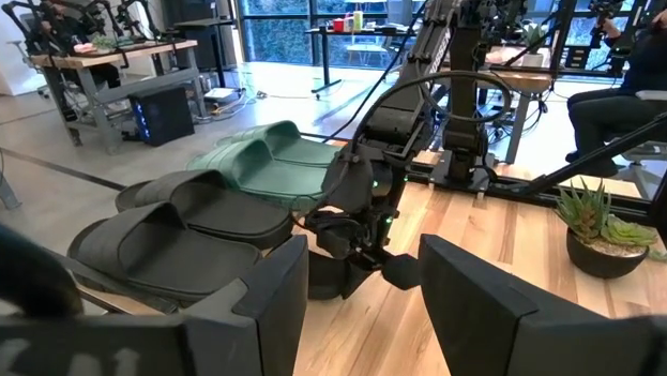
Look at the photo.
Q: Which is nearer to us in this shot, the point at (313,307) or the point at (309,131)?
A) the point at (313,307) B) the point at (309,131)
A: A)
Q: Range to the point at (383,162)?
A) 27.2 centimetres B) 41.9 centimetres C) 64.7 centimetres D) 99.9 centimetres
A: B)
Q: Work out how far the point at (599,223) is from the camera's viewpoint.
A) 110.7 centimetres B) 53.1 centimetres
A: B)
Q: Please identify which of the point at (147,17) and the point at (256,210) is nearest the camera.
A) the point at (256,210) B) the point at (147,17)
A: A)
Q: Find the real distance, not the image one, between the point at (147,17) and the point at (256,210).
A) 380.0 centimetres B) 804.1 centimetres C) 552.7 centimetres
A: A)
